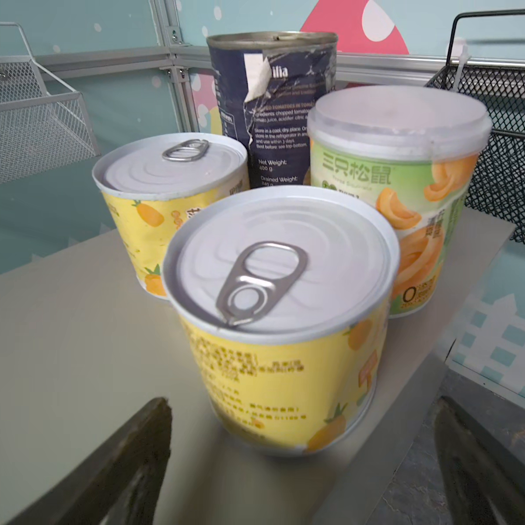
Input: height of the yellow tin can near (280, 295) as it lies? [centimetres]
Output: approximately 6.1cm
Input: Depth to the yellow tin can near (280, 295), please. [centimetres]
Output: approximately 8.1cm
